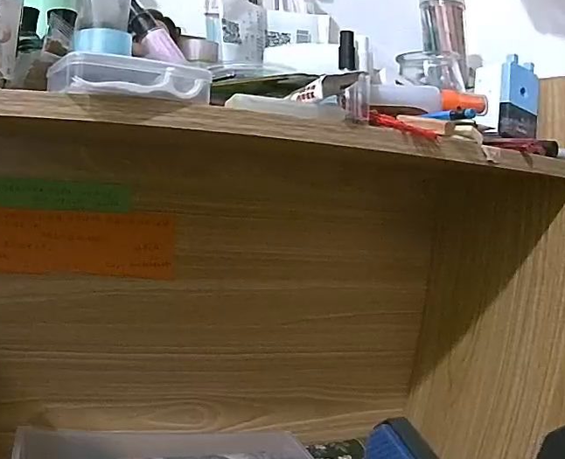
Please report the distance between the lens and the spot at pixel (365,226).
About 61 cm.

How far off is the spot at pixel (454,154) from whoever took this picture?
About 38 cm.

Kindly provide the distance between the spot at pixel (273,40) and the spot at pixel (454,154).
About 21 cm.

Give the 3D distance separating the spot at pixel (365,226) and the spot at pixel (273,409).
About 23 cm.

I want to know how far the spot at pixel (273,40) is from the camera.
About 49 cm.

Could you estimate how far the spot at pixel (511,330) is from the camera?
About 52 cm.

